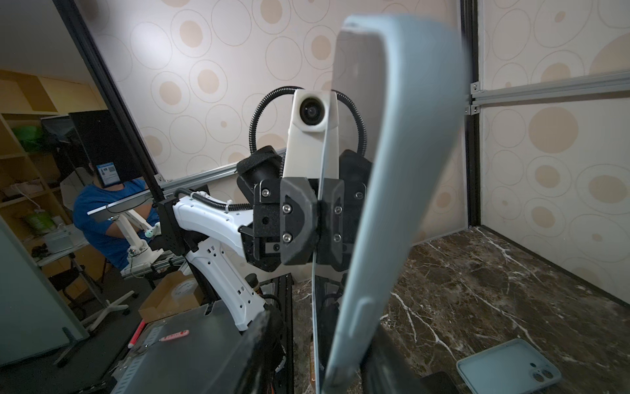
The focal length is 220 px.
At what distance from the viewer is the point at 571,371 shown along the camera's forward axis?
1.271ft

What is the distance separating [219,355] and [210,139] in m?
0.57

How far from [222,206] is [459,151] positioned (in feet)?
2.64

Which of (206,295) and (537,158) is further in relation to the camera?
(206,295)

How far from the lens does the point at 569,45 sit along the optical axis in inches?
18.29

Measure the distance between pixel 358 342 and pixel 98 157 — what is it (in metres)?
0.97

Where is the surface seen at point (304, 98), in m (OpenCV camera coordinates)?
(-0.009, -0.077, 0.189)

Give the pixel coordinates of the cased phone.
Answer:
(402, 171)

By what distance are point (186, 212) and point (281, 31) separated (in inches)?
21.06

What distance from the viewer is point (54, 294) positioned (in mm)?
1793

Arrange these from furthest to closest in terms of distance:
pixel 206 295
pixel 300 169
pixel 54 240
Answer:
pixel 54 240 → pixel 206 295 → pixel 300 169

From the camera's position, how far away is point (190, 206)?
14.93 inches

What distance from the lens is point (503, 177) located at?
698mm

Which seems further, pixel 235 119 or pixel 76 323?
pixel 76 323

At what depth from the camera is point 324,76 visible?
66.5 cm

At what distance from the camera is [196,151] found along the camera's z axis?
0.68 metres

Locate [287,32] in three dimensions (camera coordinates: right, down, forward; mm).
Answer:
(-79, -429, 622)

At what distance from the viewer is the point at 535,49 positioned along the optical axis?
52.6 centimetres
